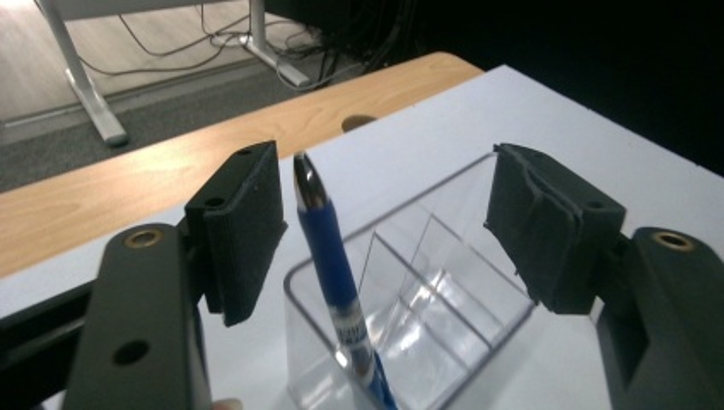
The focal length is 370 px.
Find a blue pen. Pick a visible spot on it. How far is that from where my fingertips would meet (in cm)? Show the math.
Where the fingertips would meet: pixel (378, 189), depth ≈ 10.8 cm
Blue pen: pixel (315, 209), depth ≈ 10.9 cm
Forward = object depth - fingertip depth = 10.9 - 10.8 = 0.1 cm
Right of the fingertips ≈ -1.9 cm
Down from the fingertips ≈ 0.6 cm
Distance = sqrt(forward^2 + right^2 + down^2) = sqrt(0.1^2 + (-1.9)^2 + 0.6^2) = 2.0 cm
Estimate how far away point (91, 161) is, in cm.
114.8
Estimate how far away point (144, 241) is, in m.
0.074
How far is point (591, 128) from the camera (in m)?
0.423
